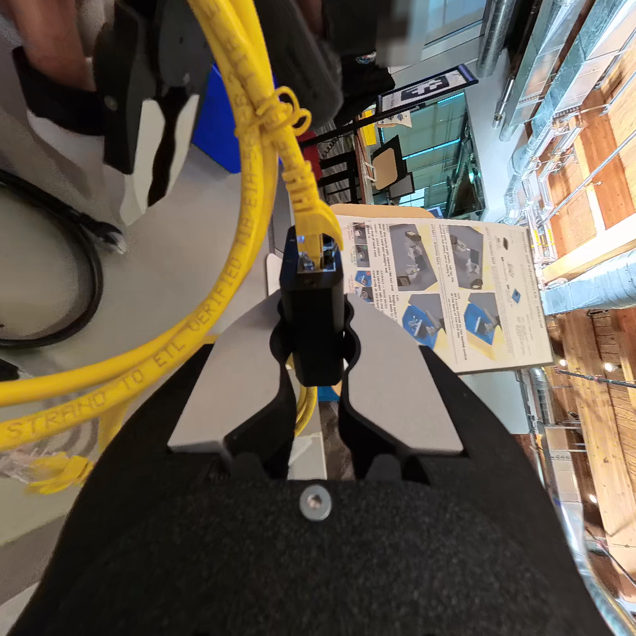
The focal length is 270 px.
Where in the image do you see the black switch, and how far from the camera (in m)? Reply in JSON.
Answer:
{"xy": [315, 323], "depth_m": 0.094}

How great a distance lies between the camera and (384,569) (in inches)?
1.64

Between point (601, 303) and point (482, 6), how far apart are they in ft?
17.496

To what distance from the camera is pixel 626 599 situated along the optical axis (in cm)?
355.0

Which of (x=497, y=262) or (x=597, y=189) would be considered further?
(x=597, y=189)

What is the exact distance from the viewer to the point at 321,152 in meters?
3.209

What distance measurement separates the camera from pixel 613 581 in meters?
3.755

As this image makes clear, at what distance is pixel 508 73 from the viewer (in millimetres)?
4632

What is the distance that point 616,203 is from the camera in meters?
3.120

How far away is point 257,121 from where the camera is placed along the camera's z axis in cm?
6.8

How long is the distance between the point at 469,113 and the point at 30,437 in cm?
686.9

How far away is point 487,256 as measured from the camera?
1.686 feet

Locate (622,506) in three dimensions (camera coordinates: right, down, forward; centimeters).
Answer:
(423.5, 262.4, 370.6)

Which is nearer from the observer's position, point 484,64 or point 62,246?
point 62,246

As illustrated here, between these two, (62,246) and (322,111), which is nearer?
(322,111)

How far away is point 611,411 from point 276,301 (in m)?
5.876

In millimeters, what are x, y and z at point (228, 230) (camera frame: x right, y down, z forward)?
(-137, -134, 409)

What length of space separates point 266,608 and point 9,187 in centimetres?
27.2
